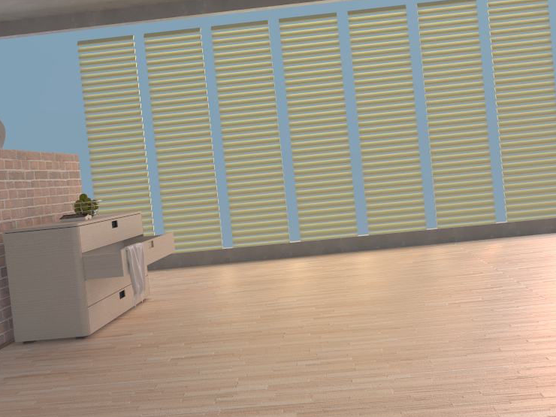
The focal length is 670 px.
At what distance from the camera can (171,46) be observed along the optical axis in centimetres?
626

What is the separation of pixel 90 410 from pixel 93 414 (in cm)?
5

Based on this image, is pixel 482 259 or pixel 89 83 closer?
pixel 482 259

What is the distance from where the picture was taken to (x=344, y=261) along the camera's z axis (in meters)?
5.54

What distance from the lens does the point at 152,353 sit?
10.1ft

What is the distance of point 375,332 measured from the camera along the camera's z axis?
9.96 feet

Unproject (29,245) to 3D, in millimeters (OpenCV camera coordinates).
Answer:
(-1300, 192, 3552)

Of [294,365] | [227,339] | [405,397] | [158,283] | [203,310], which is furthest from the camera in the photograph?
[158,283]

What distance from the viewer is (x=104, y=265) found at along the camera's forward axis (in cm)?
356

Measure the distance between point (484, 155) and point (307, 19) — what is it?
6.74 ft

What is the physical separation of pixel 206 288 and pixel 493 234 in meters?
2.78

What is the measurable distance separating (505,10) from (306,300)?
3.62 metres

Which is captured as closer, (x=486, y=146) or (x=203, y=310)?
(x=203, y=310)

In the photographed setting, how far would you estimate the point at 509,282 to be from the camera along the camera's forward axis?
3.89 metres

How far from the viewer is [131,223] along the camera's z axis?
444 centimetres

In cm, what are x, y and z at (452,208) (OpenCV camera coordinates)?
(161, 0, 609)

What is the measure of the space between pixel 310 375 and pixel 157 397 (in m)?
0.56

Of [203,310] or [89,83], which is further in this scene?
[89,83]

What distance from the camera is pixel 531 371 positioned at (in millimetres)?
2255

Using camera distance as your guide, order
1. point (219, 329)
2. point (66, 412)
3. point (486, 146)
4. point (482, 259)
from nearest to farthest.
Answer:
point (66, 412)
point (219, 329)
point (482, 259)
point (486, 146)

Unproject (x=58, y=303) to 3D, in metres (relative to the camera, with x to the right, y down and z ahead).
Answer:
(-1.15, 0.50, 3.56)

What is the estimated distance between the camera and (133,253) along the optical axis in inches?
146

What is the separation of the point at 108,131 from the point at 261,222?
1.69 m
